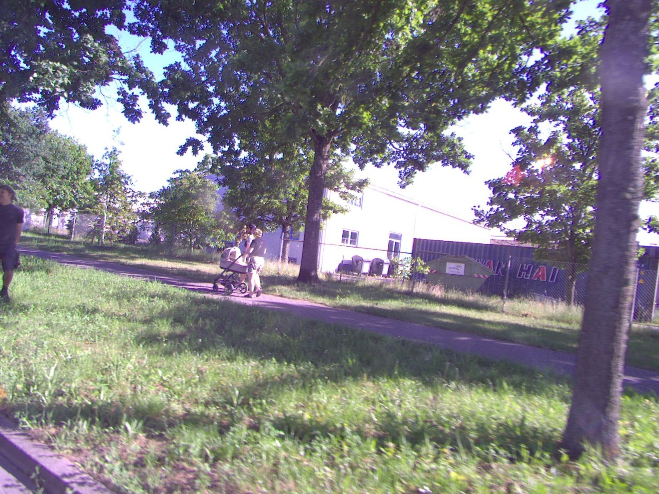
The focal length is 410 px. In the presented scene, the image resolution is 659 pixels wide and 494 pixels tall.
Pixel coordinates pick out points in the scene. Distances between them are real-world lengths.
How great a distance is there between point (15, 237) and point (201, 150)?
989 centimetres

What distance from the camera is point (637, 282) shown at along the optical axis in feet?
10.2

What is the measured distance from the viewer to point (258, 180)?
50.8 feet

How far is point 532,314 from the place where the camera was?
43.1ft

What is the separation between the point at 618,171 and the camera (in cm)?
310

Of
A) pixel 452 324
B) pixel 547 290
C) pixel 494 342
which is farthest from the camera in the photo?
pixel 547 290

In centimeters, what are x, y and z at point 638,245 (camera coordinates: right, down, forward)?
(219, -1, 303)

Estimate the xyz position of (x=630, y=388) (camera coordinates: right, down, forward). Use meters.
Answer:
(3.52, 1.61, 4.94)

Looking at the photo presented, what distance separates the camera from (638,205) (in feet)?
10.0

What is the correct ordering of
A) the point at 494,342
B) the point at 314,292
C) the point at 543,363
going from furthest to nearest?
the point at 314,292 → the point at 494,342 → the point at 543,363

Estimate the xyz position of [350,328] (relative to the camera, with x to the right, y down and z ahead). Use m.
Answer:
(0.33, 1.30, 6.71)

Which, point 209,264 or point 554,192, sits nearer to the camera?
point 554,192

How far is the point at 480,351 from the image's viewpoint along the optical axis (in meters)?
6.88

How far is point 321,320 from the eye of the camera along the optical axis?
7202mm

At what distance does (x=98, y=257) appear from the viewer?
16.0m

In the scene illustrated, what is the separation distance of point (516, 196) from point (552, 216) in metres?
2.65

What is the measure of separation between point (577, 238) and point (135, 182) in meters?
18.8

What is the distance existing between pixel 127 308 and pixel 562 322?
11.9 meters

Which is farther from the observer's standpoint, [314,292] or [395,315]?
[314,292]

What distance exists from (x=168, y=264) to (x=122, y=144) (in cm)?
704

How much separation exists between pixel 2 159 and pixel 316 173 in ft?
71.9

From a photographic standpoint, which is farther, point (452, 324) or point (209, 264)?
point (209, 264)

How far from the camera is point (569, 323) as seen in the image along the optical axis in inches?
491
